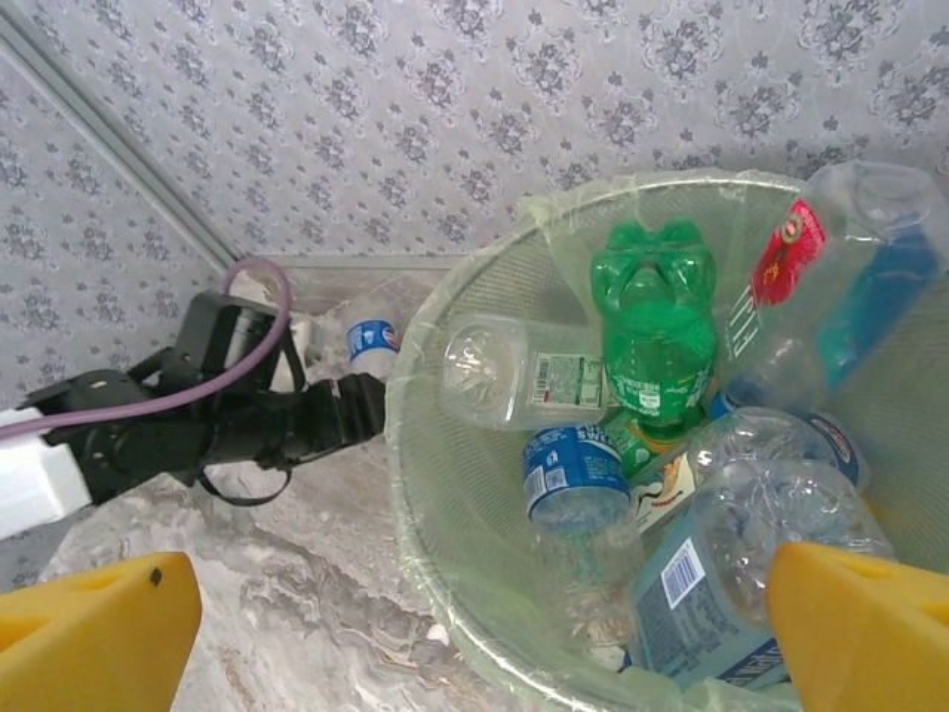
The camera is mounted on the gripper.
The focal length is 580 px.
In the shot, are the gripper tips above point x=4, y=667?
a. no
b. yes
b
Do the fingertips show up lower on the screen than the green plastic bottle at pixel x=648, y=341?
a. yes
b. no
a
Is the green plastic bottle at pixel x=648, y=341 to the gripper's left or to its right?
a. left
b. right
b
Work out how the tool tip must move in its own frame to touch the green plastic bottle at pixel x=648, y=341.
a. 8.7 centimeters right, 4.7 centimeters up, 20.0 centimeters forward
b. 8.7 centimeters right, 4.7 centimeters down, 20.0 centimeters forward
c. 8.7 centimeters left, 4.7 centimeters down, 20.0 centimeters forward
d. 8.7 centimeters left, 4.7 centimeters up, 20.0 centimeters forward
b
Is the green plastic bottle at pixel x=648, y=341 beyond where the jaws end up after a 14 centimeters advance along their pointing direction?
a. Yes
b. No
a
